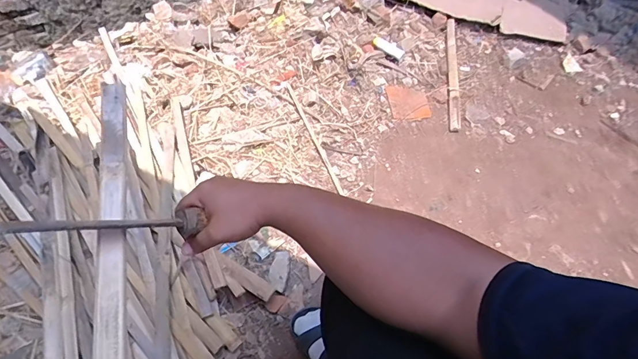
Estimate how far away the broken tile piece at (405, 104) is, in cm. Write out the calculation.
Edges: (388, 102), (429, 103)
True size ≈ 13.1 cm
Size in pixels = √((429 − 388)² + (103 − 102)²) = 41 px
Focal length ≈ 400 px
Depth = focal length × true size ÷ size in pixels = 400 × 13.1 ÷ 41 = 127.8 cm
